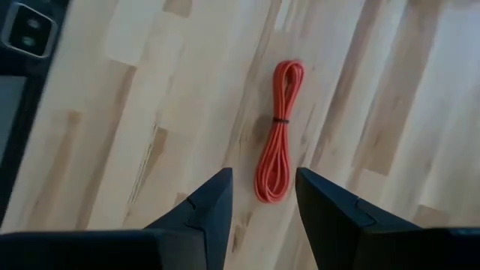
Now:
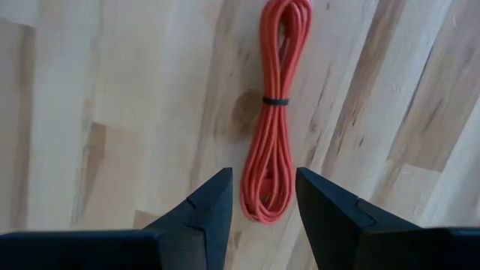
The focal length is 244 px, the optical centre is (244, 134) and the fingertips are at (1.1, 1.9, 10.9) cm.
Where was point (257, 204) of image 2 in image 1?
[266, 189]
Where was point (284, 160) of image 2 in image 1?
[285, 159]
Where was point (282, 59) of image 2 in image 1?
[286, 96]
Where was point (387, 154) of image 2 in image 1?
[351, 161]
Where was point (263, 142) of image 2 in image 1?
[271, 147]
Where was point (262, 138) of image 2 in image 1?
[271, 144]
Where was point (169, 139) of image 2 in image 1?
[209, 142]
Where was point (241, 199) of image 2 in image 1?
[255, 185]
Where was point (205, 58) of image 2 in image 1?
[239, 93]
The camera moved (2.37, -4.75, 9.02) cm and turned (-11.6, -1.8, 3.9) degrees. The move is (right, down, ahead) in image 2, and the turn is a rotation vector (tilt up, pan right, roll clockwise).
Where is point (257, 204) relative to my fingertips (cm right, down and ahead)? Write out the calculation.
In image 1: (266, 189)
Lens distortion: small
Without the rotation = (266, 189) rotated by (11.6, 1.8, -3.9) degrees = (275, 137)
Parallax in y = 137 - 204 = -67 px
Pixels from centre = 137 - 134 = 3 px
Depth = (focal length * move down - pixels from centre * move ahead) / parallax = (244 * (-4.75) - 3 * 9.02) / (-67) = (-1159 - 27.06) / (-67) = -1186.06 / (-67) = 17.7 cm
Right of the camera = (x - centre x) * depth / focal length = (257 - 244) * 17.7 / 244 = 0.9 cm
Down from the camera = (y - centre y) * depth / focal length = (204 - 134) * 17.7 / 244 = 5.1 cm
Offset = (right, down, depth) - fingertips = (0.9, 5.1, 17.7) - (1.1, 1.9, 10.9) = (-0.2, 3.2, 6.8) cm
Between the fingers? no
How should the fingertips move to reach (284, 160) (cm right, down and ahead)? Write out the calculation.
In image 1: (285, 159)
Lens distortion: small
Without the rotation = (285, 159) rotated by (11.6, 1.8, -3.9) degrees = (293, 106)
Parallax in y = 106 - 160 = -54 px
Pixels from centre = 106 - 134 = -28 px
Depth = (focal length * move down - pixels from centre * move ahead) / parallax = (244 * (-4.75) - (-28) * 9.02) / (-54) = (-1159 - (-252.56)) / (-54) = -906.44 / (-54) = 16.8 cm
Right of the camera = (x - centre x) * depth / focal length = (284 - 244) * 16.8 / 244 = 2.8 cm
Down from the camera = (y - centre y) * depth / focal length = (160 - 134) * 16.8 / 244 = 1.8 cm
Offset = (right, down, depth) - fingertips = (2.8, 1.8, 16.8) - (1.1, 1.9, 10.9) = (1.7, -0.1, 5.9) cm
Between the fingers? no
